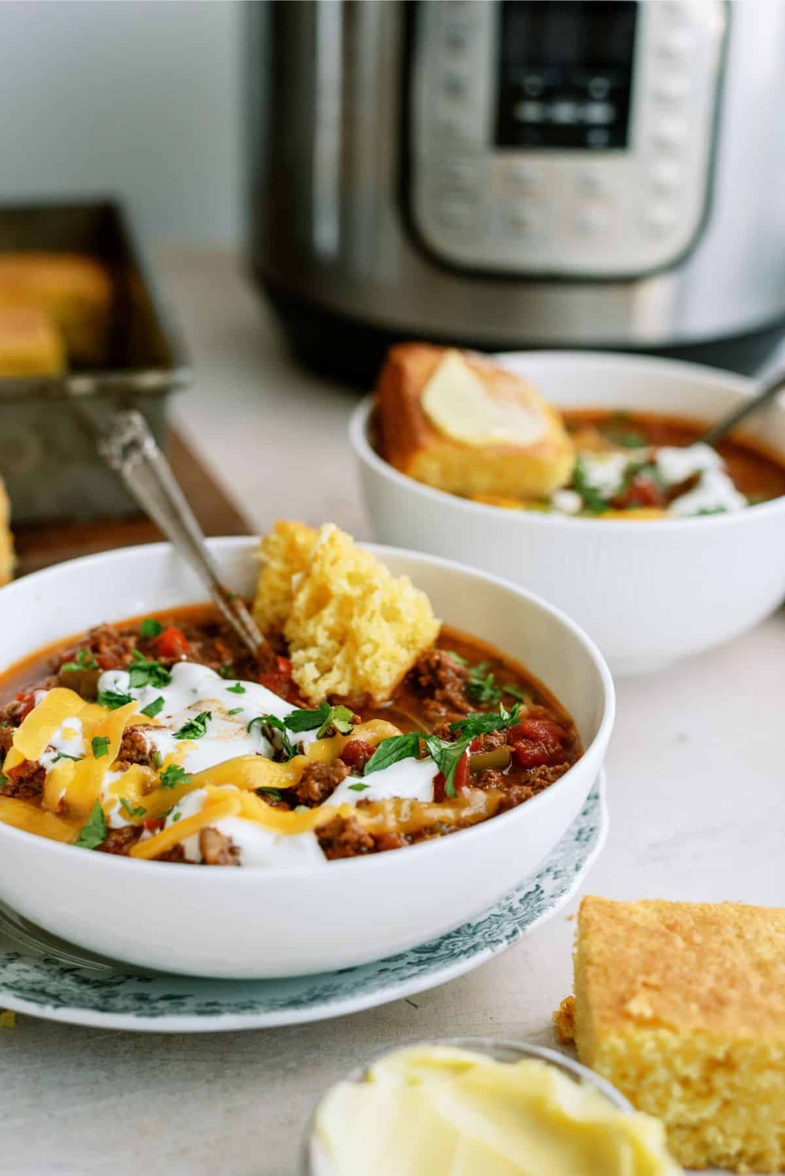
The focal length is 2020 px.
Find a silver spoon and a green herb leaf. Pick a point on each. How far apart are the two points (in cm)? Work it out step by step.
Silver spoon: at (173, 514), depth ~ 63.7 cm
Green herb leaf: at (486, 721), depth ~ 56.0 cm
Offset across the image ~ 11.3 cm
Depth offset = 63.7 - 56.0 = 7.7 cm
Distance = sqrt(offset across the image**2 + depth offset**2) = sqrt(11.3**2 + 7.7**2) = 13.7 cm
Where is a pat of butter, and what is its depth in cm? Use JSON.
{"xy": [479, 407], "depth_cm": 70.4}
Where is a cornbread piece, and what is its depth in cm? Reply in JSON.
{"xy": [468, 426], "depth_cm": 69.4}
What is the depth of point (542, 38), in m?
0.766
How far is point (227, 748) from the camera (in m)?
0.542
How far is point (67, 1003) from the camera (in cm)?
50.3
